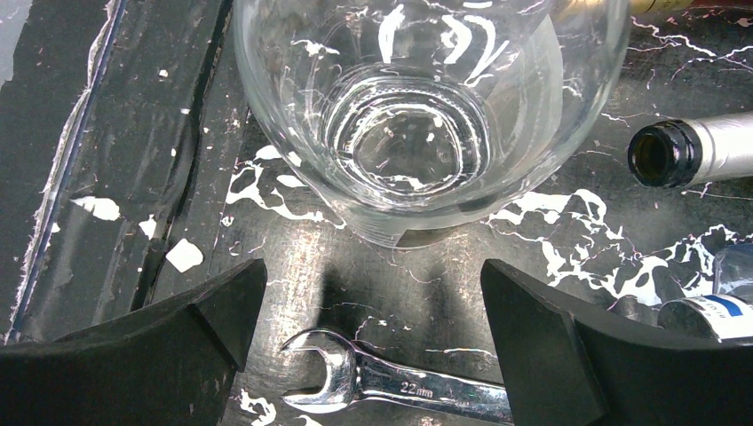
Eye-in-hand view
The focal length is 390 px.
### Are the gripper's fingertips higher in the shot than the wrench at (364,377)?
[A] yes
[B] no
[A]

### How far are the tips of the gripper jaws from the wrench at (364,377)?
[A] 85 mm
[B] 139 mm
[A]

